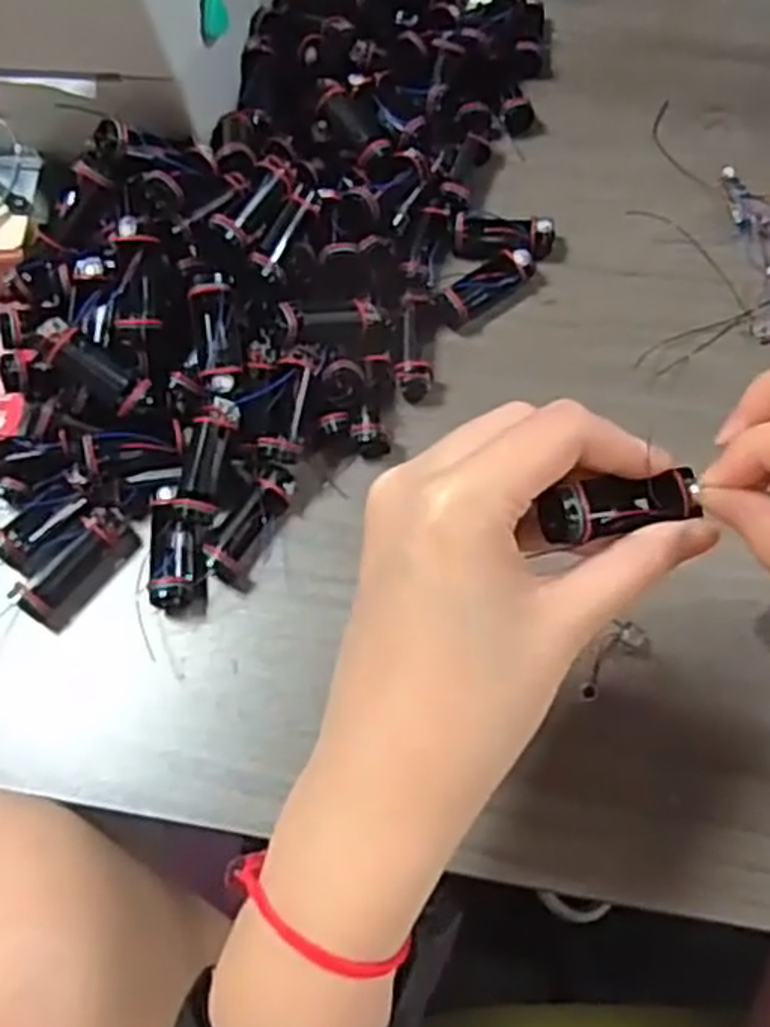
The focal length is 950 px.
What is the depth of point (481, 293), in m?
0.422
